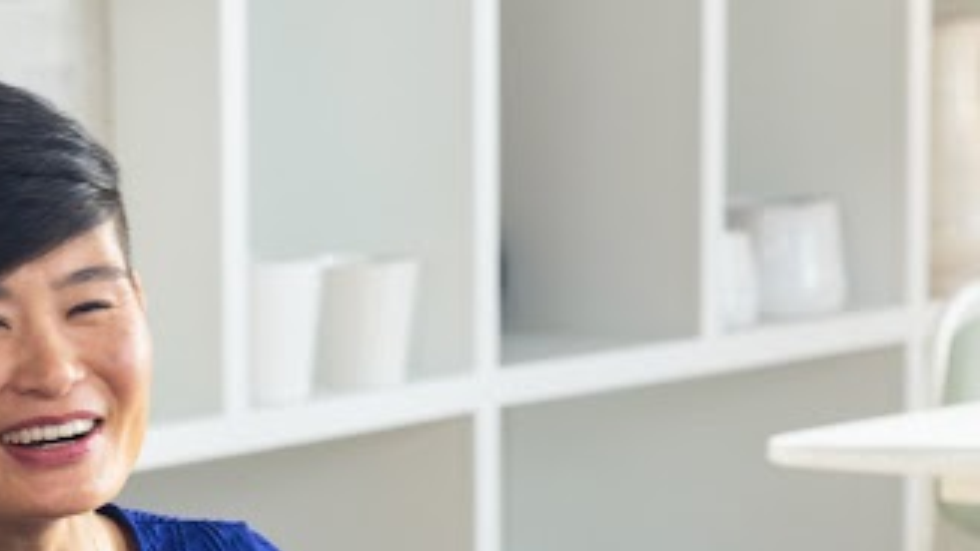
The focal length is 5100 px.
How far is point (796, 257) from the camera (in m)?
6.362
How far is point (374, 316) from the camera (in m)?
5.346
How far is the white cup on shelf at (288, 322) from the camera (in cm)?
514.3
